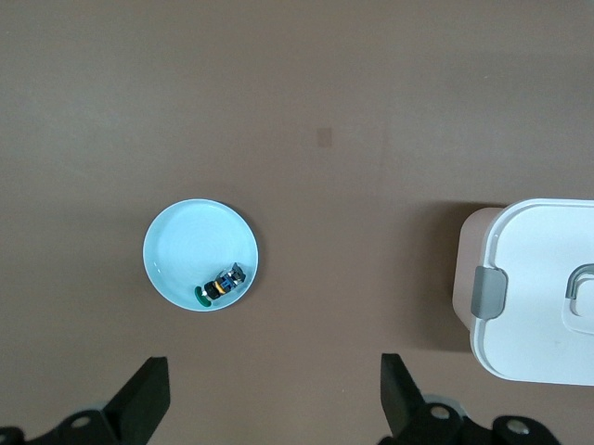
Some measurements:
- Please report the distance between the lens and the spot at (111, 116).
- 560 millimeters
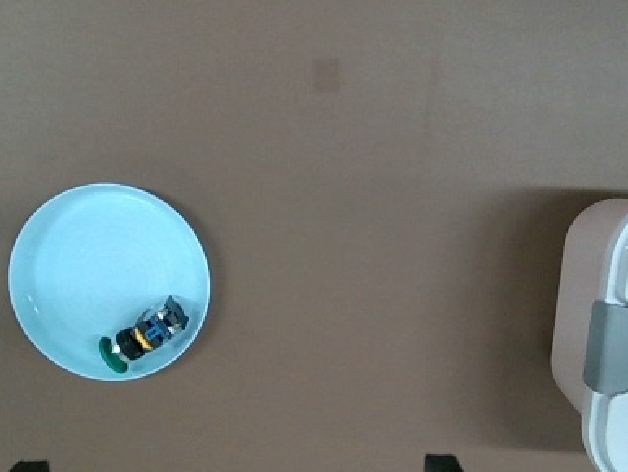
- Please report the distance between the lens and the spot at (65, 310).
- 581 millimeters
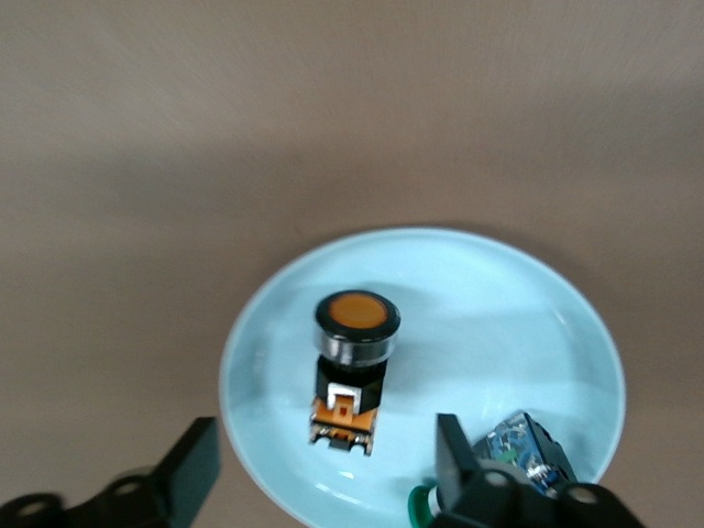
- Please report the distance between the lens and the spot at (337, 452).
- 233 millimeters
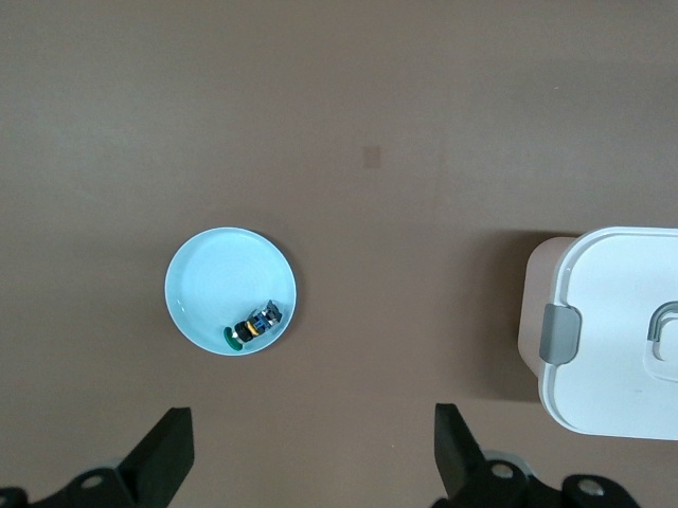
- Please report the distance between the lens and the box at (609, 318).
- 430 millimeters
